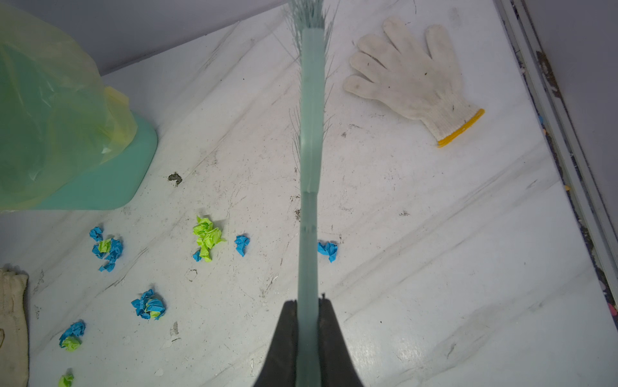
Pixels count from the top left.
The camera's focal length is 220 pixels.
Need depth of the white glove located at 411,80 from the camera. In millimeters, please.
334 millimeters
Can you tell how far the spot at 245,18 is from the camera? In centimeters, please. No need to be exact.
44 centimeters
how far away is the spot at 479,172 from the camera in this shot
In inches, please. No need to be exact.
12 inches
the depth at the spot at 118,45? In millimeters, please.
474 millimeters
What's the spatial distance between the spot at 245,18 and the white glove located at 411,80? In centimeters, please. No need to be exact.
35 centimeters
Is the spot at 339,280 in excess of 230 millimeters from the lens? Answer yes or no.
yes
